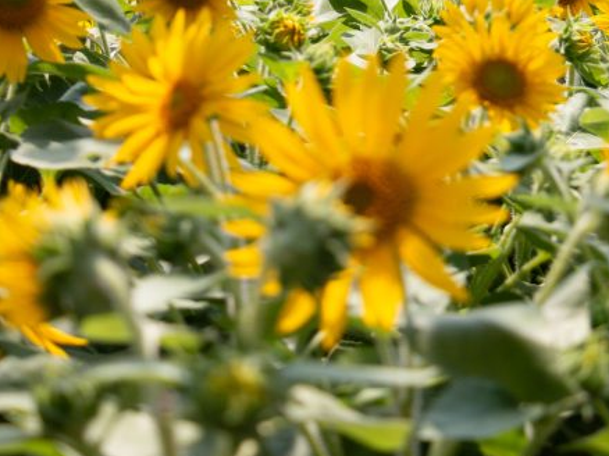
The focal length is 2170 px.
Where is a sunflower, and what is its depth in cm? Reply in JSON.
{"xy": [378, 188], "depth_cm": 101.7}
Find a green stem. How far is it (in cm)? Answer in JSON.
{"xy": [161, 406], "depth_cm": 98.8}
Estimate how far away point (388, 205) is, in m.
1.016
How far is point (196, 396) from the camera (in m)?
0.987
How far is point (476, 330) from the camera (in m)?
1.005
